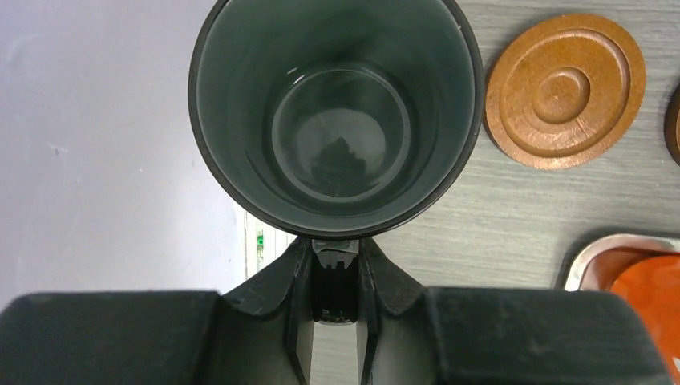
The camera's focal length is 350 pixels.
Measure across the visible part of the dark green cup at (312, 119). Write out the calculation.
Real span ≈ 9.6 cm
Edge pixels: (191, 119), (480, 119)
Span in the image = 480 - 191 = 289 px
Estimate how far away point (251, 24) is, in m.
0.12
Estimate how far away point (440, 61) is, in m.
0.13
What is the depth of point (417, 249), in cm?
31.1
